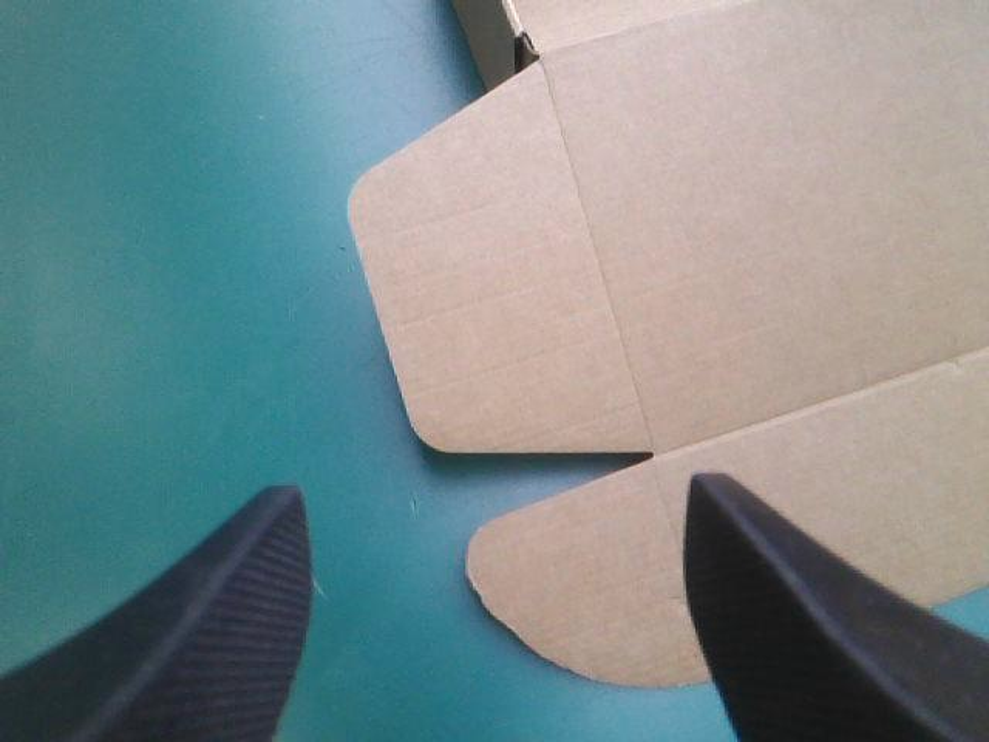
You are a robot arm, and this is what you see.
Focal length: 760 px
finger-to-box at (773, 277) gap: 0.273 m
